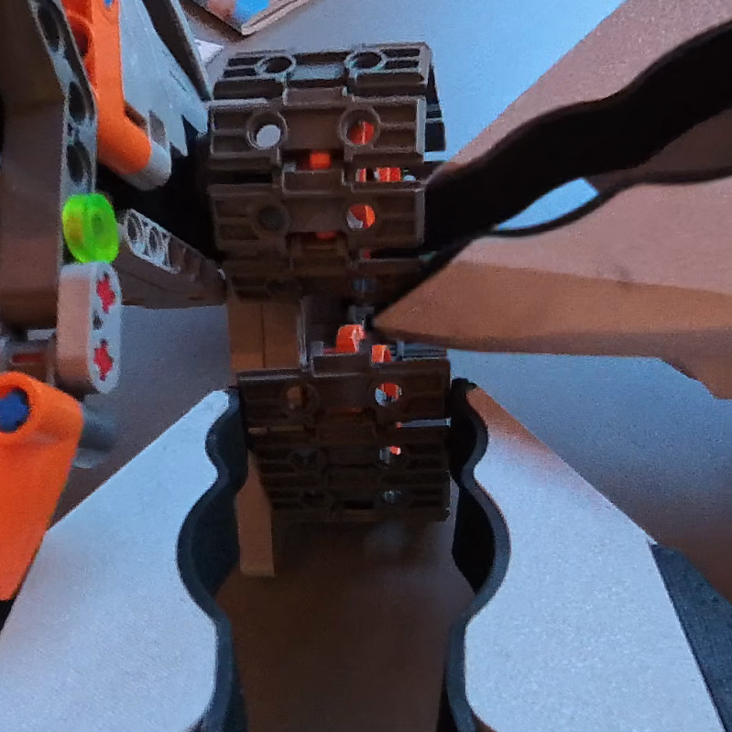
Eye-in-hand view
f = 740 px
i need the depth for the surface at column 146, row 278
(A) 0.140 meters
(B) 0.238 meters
(A)

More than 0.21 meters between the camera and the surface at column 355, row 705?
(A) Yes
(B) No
(B)

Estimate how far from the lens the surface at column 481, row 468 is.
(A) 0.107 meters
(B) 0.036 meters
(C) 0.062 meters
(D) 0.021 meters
(A)

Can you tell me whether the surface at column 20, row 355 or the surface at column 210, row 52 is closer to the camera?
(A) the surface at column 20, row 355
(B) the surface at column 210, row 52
(A)

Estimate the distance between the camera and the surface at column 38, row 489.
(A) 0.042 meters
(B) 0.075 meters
(B)

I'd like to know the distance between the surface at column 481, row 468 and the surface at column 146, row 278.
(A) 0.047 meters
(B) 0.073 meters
(B)

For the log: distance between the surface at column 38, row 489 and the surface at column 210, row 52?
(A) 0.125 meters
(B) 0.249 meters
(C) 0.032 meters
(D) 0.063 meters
(B)

